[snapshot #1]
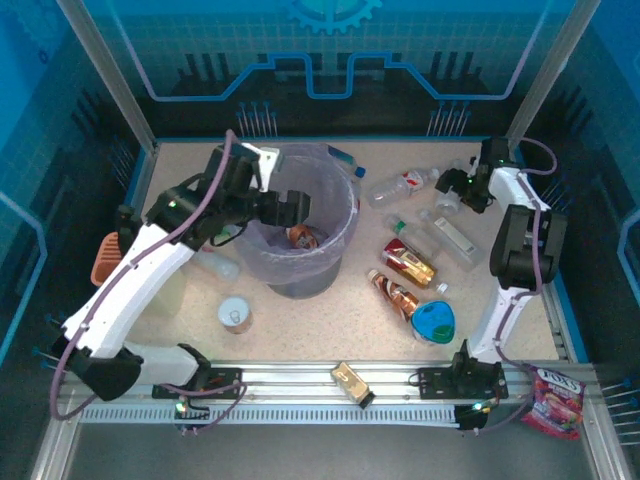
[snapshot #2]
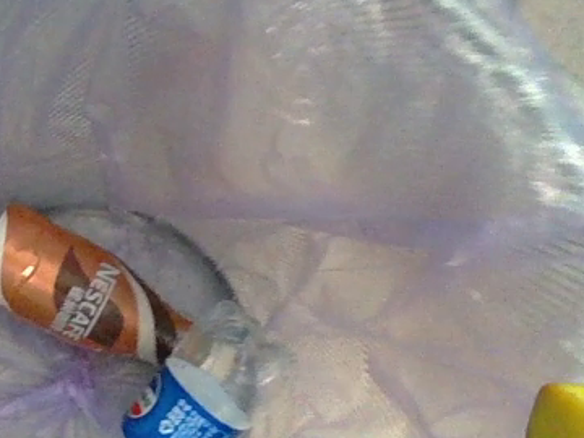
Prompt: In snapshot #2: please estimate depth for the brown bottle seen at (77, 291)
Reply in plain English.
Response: Seen from the camera, the brown bottle seen at (77, 291) lies at a depth of 0.336 meters.

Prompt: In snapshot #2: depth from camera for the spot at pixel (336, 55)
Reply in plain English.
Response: The distance from the camera to the spot at pixel (336, 55) is 0.203 meters.

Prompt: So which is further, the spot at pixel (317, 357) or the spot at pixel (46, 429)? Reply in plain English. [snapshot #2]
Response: Of the spot at pixel (317, 357) and the spot at pixel (46, 429), the one sitting further away is the spot at pixel (46, 429).

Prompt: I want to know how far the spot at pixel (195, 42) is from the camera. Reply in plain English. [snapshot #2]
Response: The z-distance from the camera to the spot at pixel (195, 42) is 0.221 meters.

